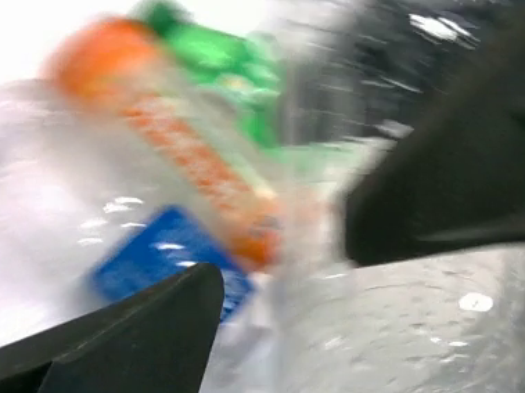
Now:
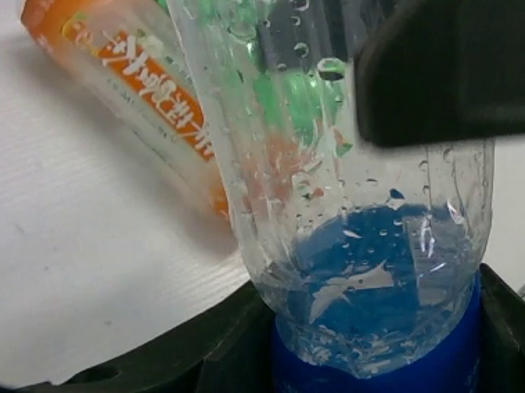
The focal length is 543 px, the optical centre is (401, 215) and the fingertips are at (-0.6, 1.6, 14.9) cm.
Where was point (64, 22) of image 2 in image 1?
[95, 82]
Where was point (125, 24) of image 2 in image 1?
[152, 85]
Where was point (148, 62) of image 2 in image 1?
[171, 121]
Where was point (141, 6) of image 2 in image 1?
[169, 67]
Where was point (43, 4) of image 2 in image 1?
[76, 66]
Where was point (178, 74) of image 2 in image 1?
[202, 132]
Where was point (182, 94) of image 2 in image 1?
[202, 151]
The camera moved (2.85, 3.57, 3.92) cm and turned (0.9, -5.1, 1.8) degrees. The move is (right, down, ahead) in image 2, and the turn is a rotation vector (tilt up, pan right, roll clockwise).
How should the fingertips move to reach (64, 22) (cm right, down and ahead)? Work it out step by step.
Match in image 1: (95, 82)
Lens distortion: small
Without the rotation = (95, 82) rotated by (-0.9, 5.1, -1.8) degrees = (153, 105)
Shift in x = 153 - 64 = 89 px
Pixels from centre = 153 - 401 = -248 px
Depth = (focal length * move right - pixels from centre * move ahead) / shift = (543 * 2.85 - (-248) * 3.92) / 89 = (1547.55 - (-972.16)) / 89 = 2519.71 / 89 = 28.3 cm
Right of the camera: about -17.8 cm
Down from the camera: about -10.2 cm
Offset = (right, down, depth) - fingertips = (-17.8, -10.2, 28.3) - (-0.6, 1.6, 14.9) = (-17.2, -11.8, 13.4) cm
Between the fingers? no
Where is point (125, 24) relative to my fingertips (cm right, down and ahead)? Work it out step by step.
Match in image 1: (152, 85)
Lens distortion: small
Without the rotation = (152, 85) rotated by (-0.9, 5.1, -1.8) degrees = (205, 105)
Shift in y = 105 - 24 = 81 px
Pixels from centre = 105 - 215 = -110 px
Depth = (focal length * move down - pixels from centre * move ahead) / shift = (543 * 3.57 - (-110) * 3.92) / 81 = (1938.51 - (-431.2)) / 81 = 2369.71 / 81 = 29.3 cm
Right of the camera: about -15.1 cm
Down from the camera: about -10.4 cm
Offset = (right, down, depth) - fingertips = (-15.1, -10.4, 29.3) - (-0.6, 1.6, 14.9) = (-14.5, -12.0, 14.4) cm
Between the fingers? no
